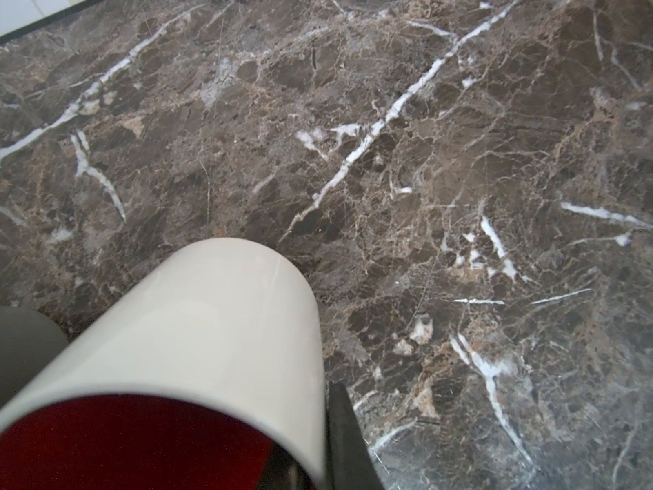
Estimate how far from the lens the spot at pixel (184,88) is.
Answer: about 18.9 centimetres
the depth at the spot at pixel (224,223)?
Answer: about 17.0 centimetres
Give me the depth of the spot at pixel (468,244).
Answer: about 17.6 centimetres
What is the depth value of the spot at pixel (58,223)?
Answer: about 16.3 centimetres
Hey, which is nearer the camera, the spot at pixel (389,254) or the spot at pixel (437,82)?
Answer: the spot at pixel (389,254)
What depth does the camera see the spot at pixel (341,274) at?
Answer: about 16.7 centimetres
How far does the spot at pixel (224,223) sit from the spot at pixel (468,244)?
Answer: about 15.4 centimetres
